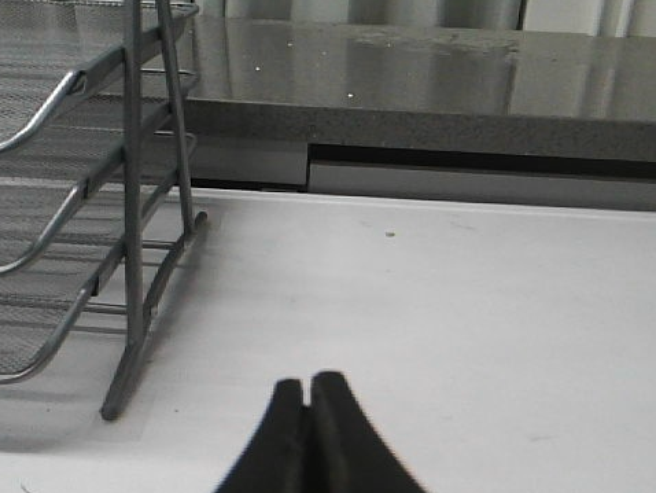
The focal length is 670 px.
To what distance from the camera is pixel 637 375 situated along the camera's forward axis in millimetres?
450

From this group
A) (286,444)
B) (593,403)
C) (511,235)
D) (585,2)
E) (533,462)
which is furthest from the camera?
(585,2)

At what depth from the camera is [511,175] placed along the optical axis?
0.69 meters

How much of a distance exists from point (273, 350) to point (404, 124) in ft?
0.98

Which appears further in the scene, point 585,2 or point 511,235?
point 585,2

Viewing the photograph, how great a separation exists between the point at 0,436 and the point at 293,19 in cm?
101.1

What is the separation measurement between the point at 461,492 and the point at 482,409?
6.9 cm

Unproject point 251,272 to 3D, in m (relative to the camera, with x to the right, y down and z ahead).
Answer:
(-0.062, 0.021, 0.543)

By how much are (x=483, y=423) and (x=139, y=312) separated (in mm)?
218

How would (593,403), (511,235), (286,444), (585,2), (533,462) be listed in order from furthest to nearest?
(585,2)
(511,235)
(593,403)
(533,462)
(286,444)

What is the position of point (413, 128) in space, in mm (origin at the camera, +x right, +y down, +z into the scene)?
(83, -114, 659)

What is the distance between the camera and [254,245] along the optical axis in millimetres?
588

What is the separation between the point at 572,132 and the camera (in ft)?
2.15

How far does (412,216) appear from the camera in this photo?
0.66 metres

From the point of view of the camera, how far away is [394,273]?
55.4 cm

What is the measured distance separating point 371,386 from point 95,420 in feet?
0.54

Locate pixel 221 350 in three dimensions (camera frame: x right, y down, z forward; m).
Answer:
(-0.070, 0.069, 0.446)

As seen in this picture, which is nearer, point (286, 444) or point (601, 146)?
point (286, 444)

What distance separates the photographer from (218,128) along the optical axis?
2.190ft

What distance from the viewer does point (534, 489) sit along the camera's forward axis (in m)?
0.35

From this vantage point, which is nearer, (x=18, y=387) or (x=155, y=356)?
(x=18, y=387)

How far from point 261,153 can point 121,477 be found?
0.40 meters

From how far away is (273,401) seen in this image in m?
0.10
